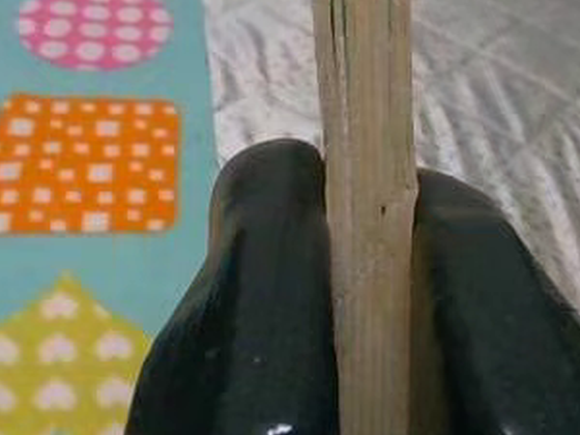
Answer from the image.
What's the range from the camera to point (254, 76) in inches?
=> Approx. 26in.
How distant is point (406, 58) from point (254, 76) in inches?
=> Approx. 23in.
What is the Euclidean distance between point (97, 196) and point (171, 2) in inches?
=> Approx. 10in.
